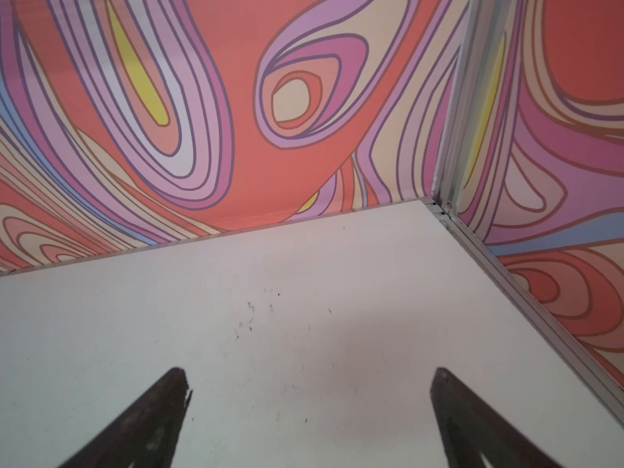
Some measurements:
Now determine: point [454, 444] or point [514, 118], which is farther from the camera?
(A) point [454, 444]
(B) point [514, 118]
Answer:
(B) point [514, 118]
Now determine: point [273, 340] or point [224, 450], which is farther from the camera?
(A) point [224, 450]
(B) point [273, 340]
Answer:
(B) point [273, 340]
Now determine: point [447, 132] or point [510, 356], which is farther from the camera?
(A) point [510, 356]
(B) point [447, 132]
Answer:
(B) point [447, 132]
